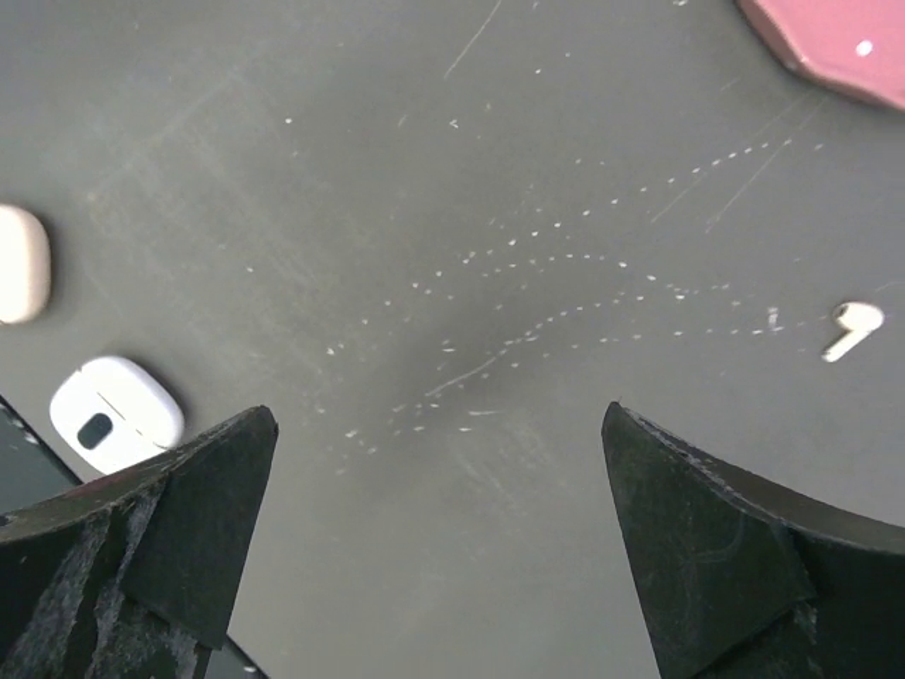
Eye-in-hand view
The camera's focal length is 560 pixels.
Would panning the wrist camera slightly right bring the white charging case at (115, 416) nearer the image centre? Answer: no
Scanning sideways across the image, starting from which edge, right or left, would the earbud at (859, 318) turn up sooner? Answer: right
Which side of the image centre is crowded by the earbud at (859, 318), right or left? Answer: right
